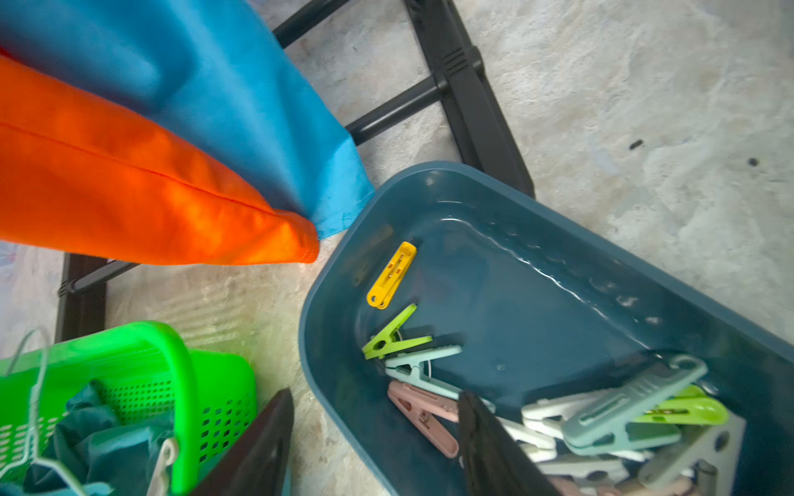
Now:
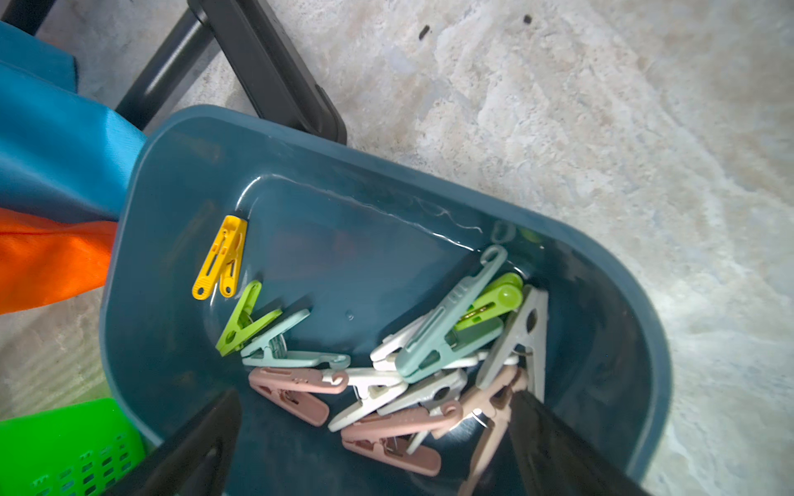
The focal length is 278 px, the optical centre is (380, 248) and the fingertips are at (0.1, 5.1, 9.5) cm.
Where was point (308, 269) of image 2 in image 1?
[465, 310]
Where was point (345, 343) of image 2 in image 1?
[489, 389]
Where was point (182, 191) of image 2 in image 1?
[389, 215]
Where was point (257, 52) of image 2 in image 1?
[491, 126]
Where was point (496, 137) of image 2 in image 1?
[698, 254]
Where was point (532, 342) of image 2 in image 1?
[718, 462]
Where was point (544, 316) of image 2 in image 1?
[738, 442]
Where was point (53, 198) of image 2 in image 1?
[278, 187]
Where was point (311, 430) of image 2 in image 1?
[441, 458]
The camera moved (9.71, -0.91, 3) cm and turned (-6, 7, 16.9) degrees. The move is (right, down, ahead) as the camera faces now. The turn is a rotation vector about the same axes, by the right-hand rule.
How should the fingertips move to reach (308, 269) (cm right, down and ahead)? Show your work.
Same point in image 1: (465, 310)
Lens distortion: small
Corrected for the turn = (465, 310) rotated by (6, -7, -16.9) degrees = (438, 258)
Disparity in x = 438 − 308 = 130 px
Pixels from centre = 438 − 380 = 58 px
Depth = (focal length × move right − pixels from centre × move ahead) / disparity = (278 × 9.71 − 58 × 3) / 130 = (2699.38 − 174) / 130 = 2525.38 / 130 = 19.4 cm
Right of the camera = (x − centre x) × depth / focal length = (308 − 380) × 19.4 / 278 = -5.0 cm
Down from the camera = (y − centre y) × depth / focal length = (269 − 248) × 19.4 / 278 = 1.5 cm
Offset = (right, down, depth) − fingertips = (-5.0, 1.5, 19.4) − (0.1, 5.1, 9.5) = (-5.1, -3.6, 9.9) cm
Would closing now pinch that exact spot? no
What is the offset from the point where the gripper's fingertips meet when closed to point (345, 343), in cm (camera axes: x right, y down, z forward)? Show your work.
Same point in image 1: (489, 389)
Lens distortion: small
Corrected for the turn = (489, 389) rotated by (6, -7, -16.9) degrees = (477, 320)
Disparity in x = 477 − 345 = 132 px
Pixels from centre = 477 − 380 = 97 px
Depth = (focal length × move right − pixels from centre × move ahead) / disparity = (278 × 9.71 − 97 × 3) / 132 = (2699.38 − 291) / 132 = 2408.38 / 132 = 18.2 cm
Right of the camera ≈ -2.3 cm
Down from the camera ≈ 5.9 cm
Offset = (right, down, depth) − fingertips = (-2.3, 5.9, 18.2) − (0.1, 5.1, 9.5) = (-2.4, 0.8, 8.7) cm
Would closing now pinch that exact spot? no
